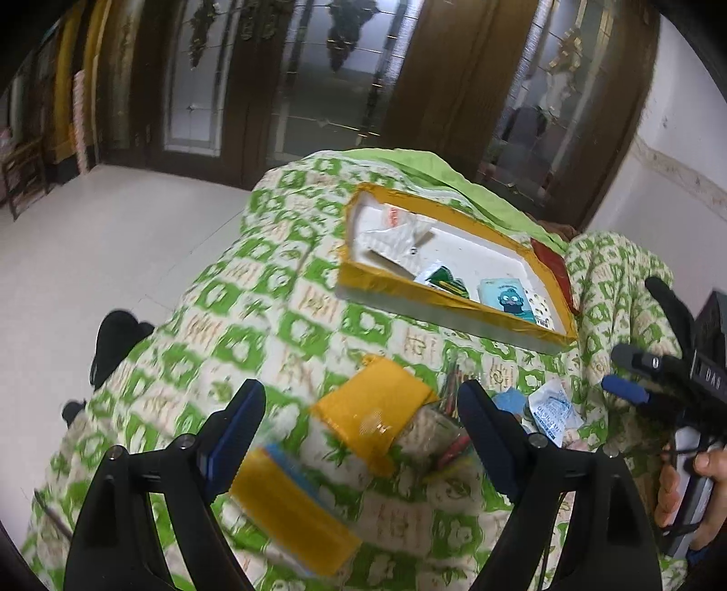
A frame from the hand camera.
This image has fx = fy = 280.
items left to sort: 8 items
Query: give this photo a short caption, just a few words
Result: packets and a tray on patterned fabric
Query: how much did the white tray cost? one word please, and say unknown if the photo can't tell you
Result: unknown
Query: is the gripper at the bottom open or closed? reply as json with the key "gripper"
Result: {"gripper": "open"}
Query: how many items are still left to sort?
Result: 8 items
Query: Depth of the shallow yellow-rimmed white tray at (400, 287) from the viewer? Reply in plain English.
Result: Depth: 0.233 metres.
